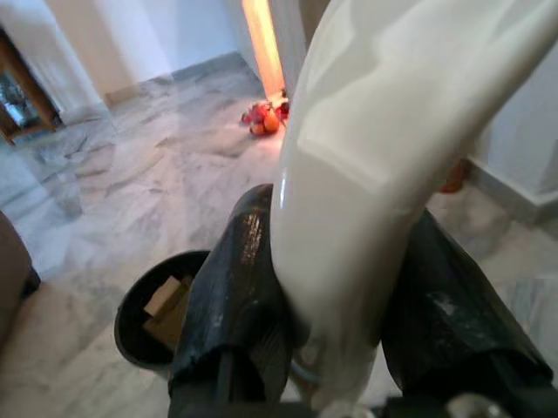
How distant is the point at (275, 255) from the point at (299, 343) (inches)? 0.8
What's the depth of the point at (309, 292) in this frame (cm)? 6.0
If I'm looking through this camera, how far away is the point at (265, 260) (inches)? 2.5
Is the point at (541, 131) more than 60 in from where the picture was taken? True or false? false
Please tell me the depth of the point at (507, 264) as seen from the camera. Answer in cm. 93.4
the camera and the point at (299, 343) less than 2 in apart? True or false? false
